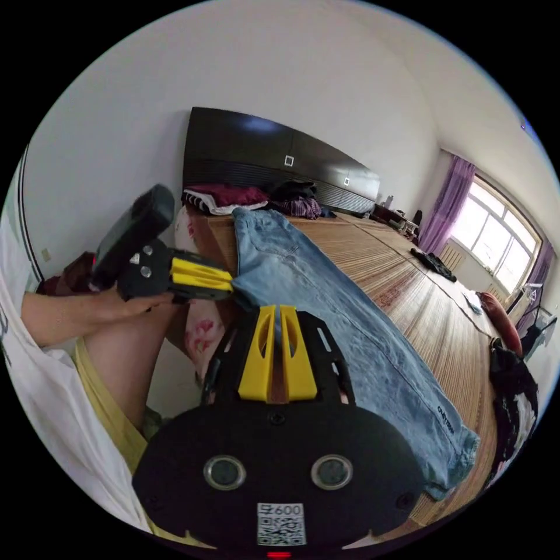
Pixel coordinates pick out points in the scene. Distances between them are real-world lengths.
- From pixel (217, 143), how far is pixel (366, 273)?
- I get 123.6 cm.
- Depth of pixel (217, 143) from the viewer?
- The camera is 83.8 cm from pixel (217, 143).
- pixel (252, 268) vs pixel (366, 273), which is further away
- Pixel (366, 273) is the more distant one.
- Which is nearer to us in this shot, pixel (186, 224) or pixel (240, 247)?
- Pretty sure it's pixel (240, 247).
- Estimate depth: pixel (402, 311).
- Roughly 49.0 cm from the viewpoint.
